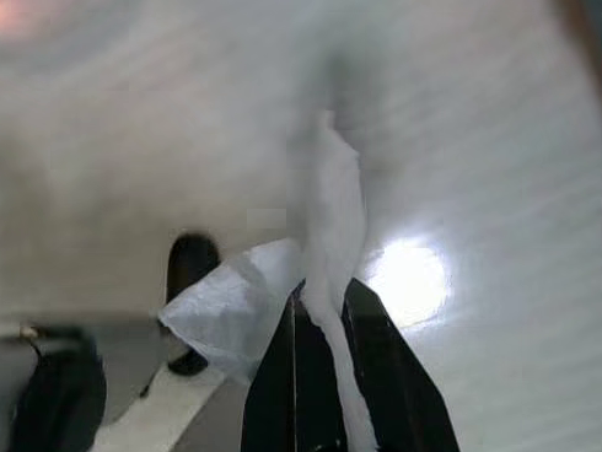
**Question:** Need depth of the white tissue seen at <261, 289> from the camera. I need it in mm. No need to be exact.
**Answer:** About 119 mm from the camera.

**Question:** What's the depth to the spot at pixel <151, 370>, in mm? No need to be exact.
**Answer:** Around 381 mm.

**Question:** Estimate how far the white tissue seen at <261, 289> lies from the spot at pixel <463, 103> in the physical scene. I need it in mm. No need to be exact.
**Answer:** About 523 mm.

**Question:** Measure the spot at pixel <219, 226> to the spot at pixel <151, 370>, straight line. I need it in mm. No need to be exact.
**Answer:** Straight line: 254 mm.

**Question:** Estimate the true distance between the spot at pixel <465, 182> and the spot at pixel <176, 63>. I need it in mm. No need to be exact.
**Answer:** Close to 379 mm.

